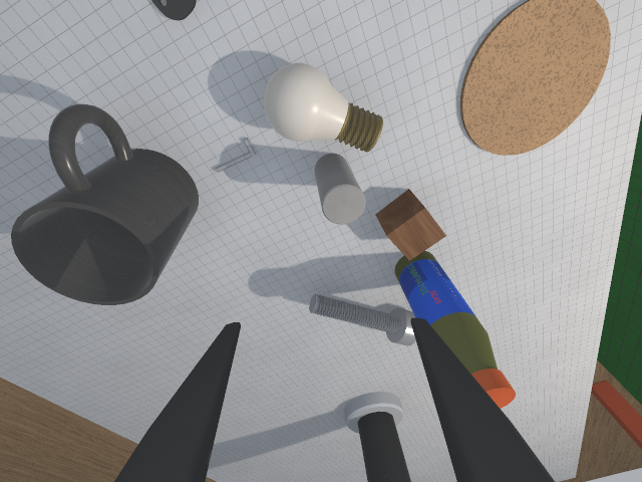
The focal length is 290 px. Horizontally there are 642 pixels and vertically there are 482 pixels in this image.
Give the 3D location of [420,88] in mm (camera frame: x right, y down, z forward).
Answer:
(72, -109, 209)

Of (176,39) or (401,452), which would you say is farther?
(401,452)

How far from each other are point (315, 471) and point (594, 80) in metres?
0.712

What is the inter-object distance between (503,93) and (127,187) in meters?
0.260

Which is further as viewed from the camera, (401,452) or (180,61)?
(401,452)

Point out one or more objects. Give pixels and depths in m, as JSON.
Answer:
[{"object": "bulb", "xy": [316, 109], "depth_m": 0.170}, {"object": "cylinder", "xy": [338, 190], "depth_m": 0.176}, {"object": "bottle", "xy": [452, 321], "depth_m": 0.216}, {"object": "coaster", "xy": [535, 74], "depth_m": 0.207}, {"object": "bolt", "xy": [367, 317], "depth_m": 0.301}, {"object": "hex key", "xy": [239, 158], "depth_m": 0.220}]

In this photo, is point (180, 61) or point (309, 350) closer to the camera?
point (180, 61)

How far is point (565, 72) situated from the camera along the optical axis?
8.18 inches

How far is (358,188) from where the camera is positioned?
0.585ft

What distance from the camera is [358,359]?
383 millimetres

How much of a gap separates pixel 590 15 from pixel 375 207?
18.7 cm

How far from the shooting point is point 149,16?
17.3 cm

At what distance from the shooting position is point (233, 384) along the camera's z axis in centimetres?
38.7

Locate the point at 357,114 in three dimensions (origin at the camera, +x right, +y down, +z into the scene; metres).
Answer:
(0.023, -0.080, 0.185)

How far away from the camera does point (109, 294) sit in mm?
181

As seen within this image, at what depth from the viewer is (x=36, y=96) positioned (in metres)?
0.190

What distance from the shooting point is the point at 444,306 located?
0.750 feet

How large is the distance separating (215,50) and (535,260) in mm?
355
